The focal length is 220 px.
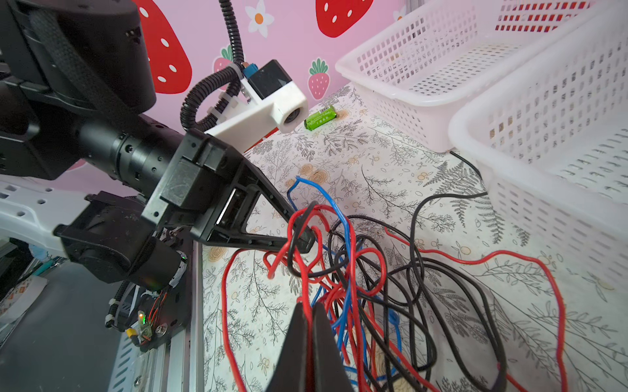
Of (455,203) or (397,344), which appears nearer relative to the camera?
(397,344)

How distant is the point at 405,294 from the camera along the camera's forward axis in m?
0.214

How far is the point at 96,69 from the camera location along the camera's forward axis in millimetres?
130

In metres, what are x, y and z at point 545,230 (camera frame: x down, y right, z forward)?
(0.029, 0.185, 0.173)

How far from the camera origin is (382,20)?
60.3cm

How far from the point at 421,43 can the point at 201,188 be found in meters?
0.477

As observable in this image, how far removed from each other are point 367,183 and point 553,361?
0.754 feet

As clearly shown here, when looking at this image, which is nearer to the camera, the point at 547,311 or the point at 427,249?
the point at 547,311

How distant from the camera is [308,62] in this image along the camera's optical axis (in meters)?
0.580

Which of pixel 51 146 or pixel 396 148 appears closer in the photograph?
pixel 51 146

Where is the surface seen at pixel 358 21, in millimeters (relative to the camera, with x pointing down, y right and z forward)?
(-419, 128, 580)

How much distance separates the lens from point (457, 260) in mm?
216

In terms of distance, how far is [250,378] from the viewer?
22.3 cm

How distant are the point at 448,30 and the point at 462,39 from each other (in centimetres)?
3.9

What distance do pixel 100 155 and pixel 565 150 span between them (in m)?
0.433

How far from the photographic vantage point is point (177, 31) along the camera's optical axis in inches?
17.80

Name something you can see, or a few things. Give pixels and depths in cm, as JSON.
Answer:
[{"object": "green packet", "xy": [319, 117], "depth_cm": 49.1}, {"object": "white basket", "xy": [401, 115], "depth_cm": 31.2}]

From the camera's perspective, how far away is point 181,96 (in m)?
0.509
